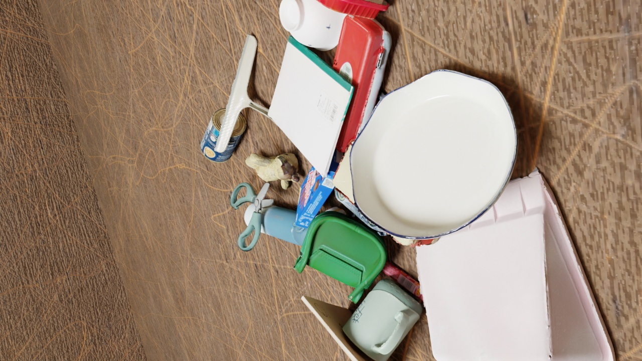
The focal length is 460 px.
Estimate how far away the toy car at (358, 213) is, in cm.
71.9
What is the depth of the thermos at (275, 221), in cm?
91.8
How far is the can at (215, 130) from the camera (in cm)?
100.7
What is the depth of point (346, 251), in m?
0.69
